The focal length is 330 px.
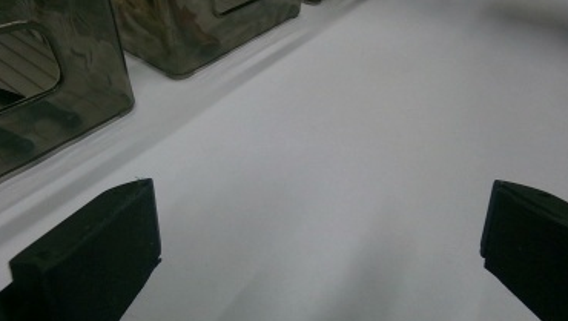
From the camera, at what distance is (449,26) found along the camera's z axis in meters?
0.325

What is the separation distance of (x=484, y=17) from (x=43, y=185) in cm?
41.2

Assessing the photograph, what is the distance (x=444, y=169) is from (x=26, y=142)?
0.704ft

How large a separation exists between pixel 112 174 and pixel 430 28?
304mm

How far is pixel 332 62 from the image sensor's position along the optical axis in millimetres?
257

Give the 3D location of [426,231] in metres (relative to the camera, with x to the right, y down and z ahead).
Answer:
(0.069, 0.034, 0.160)

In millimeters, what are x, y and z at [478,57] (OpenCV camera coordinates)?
(171, -90, 290)

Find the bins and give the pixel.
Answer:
[40, 83]

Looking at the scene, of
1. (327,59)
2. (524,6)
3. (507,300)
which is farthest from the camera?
(524,6)

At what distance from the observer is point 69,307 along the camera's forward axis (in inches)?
2.15

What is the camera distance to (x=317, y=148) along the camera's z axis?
0.191m

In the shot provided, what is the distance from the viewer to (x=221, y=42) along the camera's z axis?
0.233 meters

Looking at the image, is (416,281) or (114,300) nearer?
(114,300)

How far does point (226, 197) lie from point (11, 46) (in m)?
0.184

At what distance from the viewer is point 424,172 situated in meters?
0.187

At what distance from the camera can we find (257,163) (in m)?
0.178

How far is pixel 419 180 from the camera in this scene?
0.599 feet

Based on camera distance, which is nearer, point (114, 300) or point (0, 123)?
point (114, 300)
